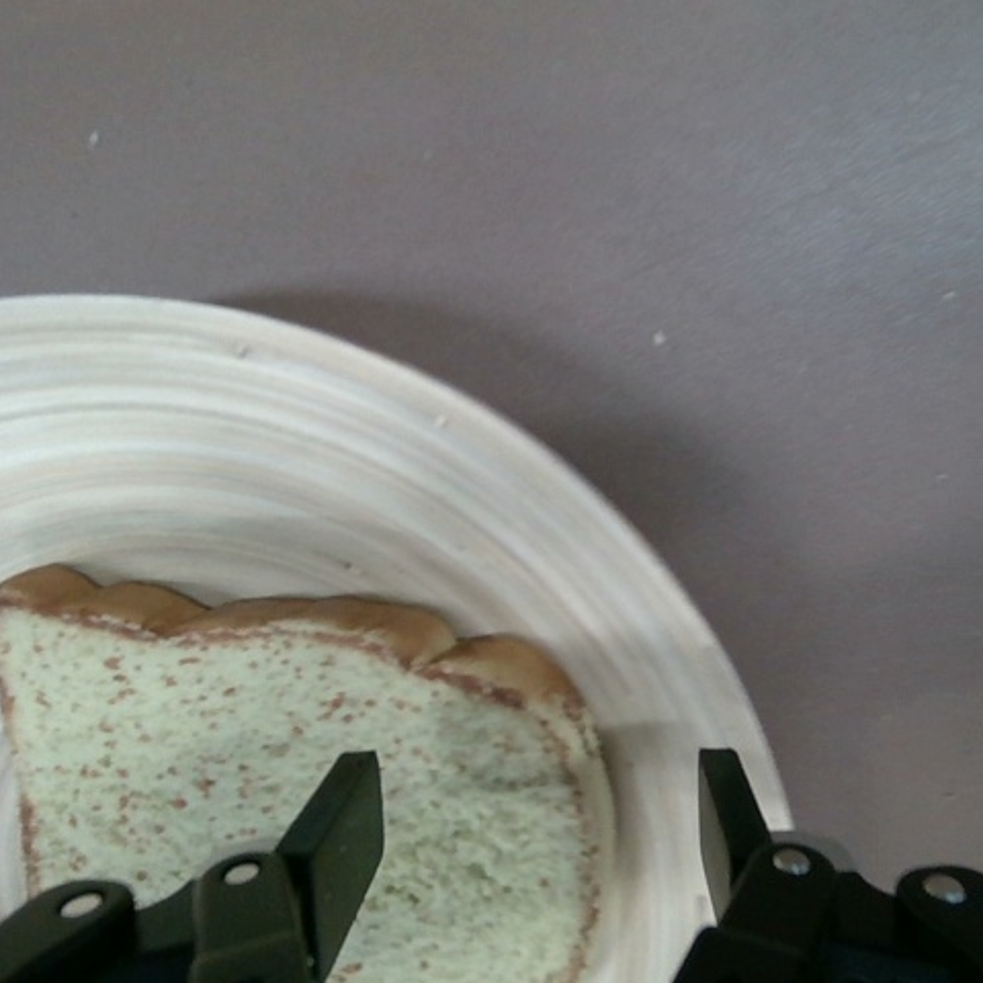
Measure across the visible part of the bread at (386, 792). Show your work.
Real span ≈ 14.3 cm
Edge pixels: (14, 754), (613, 816)
Span in pixels = √((613 - 14)² + (816 - 754)²) = 602 px
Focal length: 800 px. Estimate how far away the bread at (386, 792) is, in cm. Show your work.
Depth = focal length · real span / span in pixels = 800 · 14.3 / 602 = 19.0 cm
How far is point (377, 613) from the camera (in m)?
0.179
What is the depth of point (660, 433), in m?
0.194
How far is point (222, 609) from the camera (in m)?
0.187
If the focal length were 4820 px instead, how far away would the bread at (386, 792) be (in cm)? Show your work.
Depth = focal length · real span / span in pixels = 4820 · 14.3 / 602 = 114.5 cm
